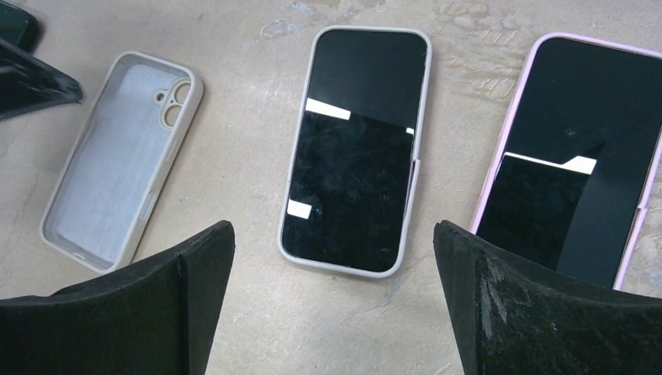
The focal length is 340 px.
From where this photo was taken, how far away is point [198, 355] (cm)? A rough figure will do. Just the number.
11
How far is point [497, 275] from me, looking through this camera (cm)? A rough figure will do. Just the number.
9
does point [642, 155] exceed 11 cm in distance from the camera
yep
what is distance between point [198, 355] and point [293, 348]
Report lengths in cm. A rough figure will do. Just the number.
10
Verify: point [347, 210] has smaller depth from the camera than point [71, 187].
yep
Compute the depth of point [330, 72] in camera coordinates. Report lengths in cm. A rough figure will do. Just the number.
21
In three-dimensional space, how far apart are point [497, 275] and point [71, 187] (cm)? A rough figure will do. Just the number.
29
What depth does the camera see point [293, 348] at (cm)? A rough figure will do. Just the number.
20
